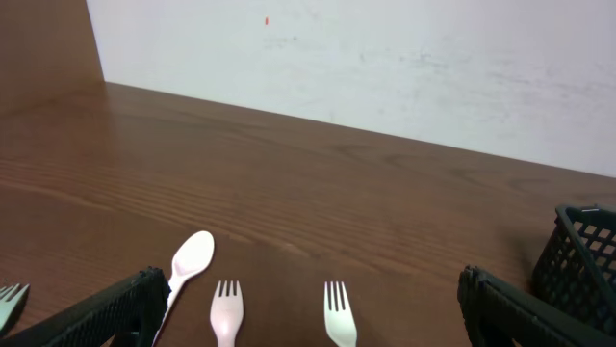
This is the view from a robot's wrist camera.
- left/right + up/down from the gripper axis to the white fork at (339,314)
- Right by 25 millimetres / down by 152 millimetres
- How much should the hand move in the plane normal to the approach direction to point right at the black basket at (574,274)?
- Right by 222 millimetres / down by 118 millimetres
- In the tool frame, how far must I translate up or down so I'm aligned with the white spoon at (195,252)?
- Down by 128 millimetres
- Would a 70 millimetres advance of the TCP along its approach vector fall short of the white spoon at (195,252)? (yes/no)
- Yes
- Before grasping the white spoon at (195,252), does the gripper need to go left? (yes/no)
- Yes
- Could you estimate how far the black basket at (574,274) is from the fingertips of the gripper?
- About 282 millimetres
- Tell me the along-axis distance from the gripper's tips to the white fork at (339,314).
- About 116 millimetres
